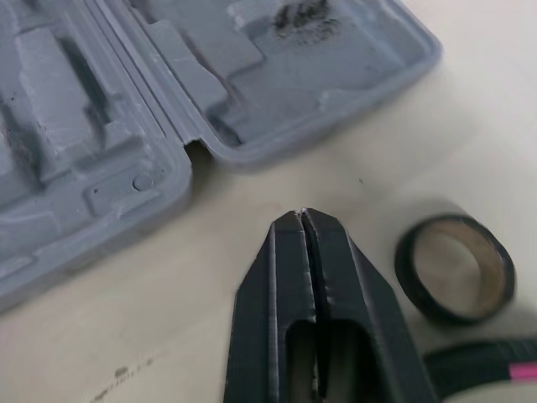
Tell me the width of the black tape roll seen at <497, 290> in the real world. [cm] 4.0 cm
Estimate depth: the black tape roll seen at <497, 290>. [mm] 118 mm
